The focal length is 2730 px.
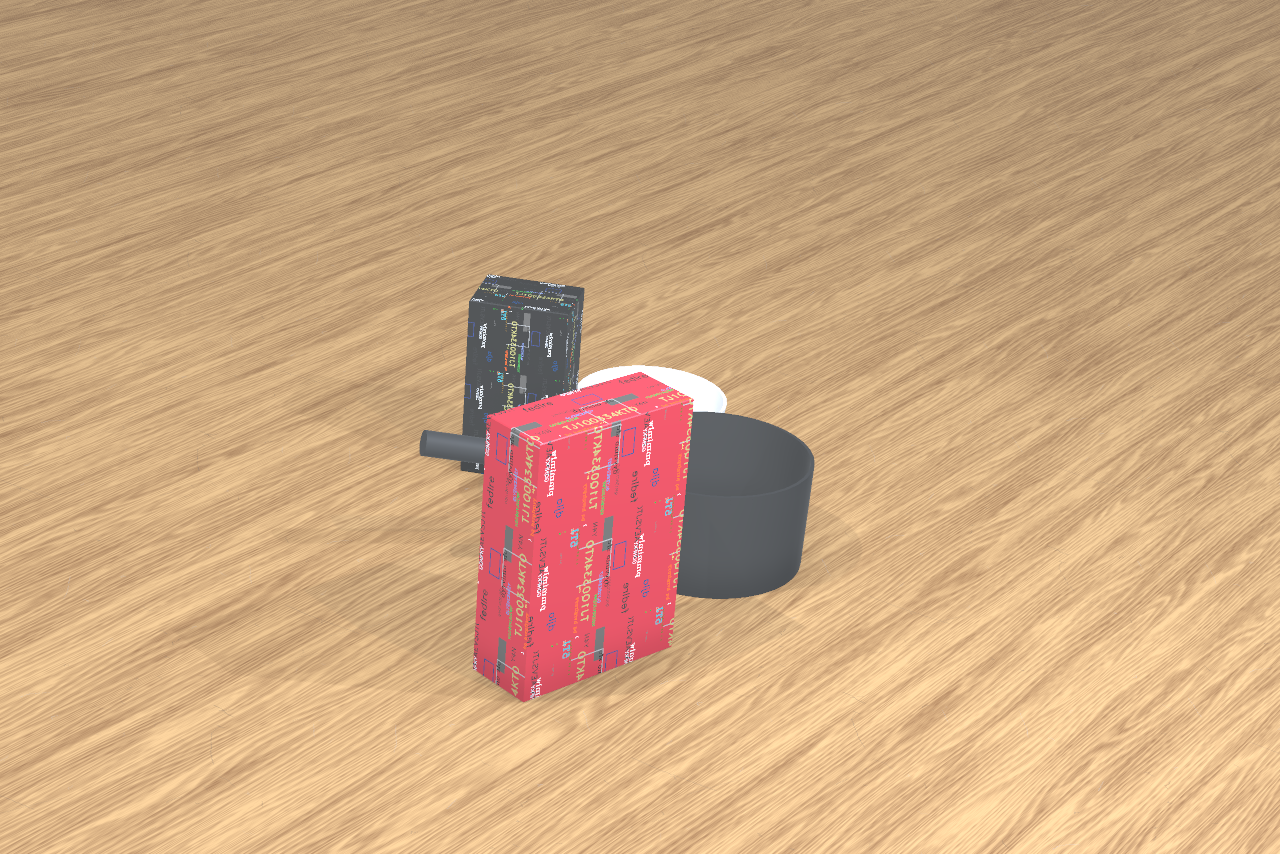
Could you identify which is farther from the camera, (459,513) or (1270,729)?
(459,513)

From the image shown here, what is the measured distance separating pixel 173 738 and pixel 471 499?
47.2 centimetres

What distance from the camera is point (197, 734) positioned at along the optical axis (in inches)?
79.44

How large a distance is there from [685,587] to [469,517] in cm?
22.1

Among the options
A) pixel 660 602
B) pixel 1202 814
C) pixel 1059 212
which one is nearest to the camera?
pixel 1202 814

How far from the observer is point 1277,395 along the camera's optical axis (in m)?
2.757

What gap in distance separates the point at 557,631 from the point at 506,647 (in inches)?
1.62

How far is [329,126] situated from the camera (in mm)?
3299

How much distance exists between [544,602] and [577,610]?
3.9 cm

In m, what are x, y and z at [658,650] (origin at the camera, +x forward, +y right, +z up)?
(2.181, 0.015, -0.179)

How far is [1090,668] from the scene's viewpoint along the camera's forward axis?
2211mm

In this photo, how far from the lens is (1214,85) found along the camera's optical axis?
146.95 inches

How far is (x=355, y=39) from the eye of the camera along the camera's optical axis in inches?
142.94

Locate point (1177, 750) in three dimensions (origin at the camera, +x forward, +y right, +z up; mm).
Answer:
(2102, 414, -249)

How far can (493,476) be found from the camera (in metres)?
2.056

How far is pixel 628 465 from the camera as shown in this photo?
207.7cm

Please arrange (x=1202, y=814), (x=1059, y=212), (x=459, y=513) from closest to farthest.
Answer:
(x=1202, y=814) → (x=459, y=513) → (x=1059, y=212)

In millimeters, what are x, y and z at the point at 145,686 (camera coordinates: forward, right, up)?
(2075, -376, -197)

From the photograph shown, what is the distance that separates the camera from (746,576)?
2269mm

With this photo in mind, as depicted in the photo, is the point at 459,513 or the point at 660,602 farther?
the point at 459,513

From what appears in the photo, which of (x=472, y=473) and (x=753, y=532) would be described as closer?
(x=753, y=532)

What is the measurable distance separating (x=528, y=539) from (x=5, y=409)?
68.8 cm

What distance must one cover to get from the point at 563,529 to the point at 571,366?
0.398m
